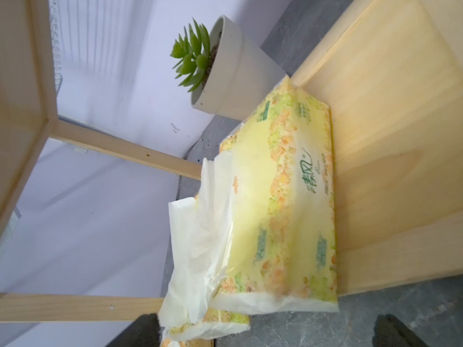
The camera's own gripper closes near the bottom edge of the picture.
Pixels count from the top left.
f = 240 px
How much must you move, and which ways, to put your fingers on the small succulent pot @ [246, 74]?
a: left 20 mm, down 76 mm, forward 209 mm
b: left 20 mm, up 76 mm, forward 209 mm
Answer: b
